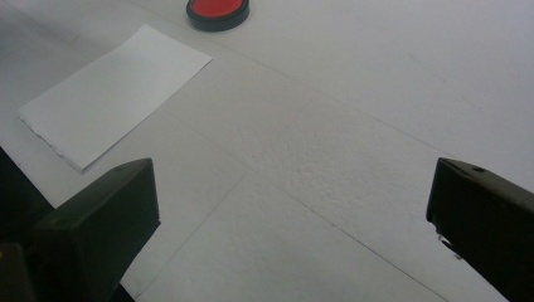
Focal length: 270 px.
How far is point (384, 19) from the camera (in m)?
0.280
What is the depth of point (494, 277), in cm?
6.7
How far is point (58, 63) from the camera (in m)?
0.279
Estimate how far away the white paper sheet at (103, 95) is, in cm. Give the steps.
Real size ~ 15.0 cm
Endpoints: (48, 142), (171, 39)
Apparent size = sqrt((171 - 48)**2 + (142 - 39)**2) = 160 px
Distance = focal length * real size / apparent size = 270 * 15.0 / 160 = 25.3 cm
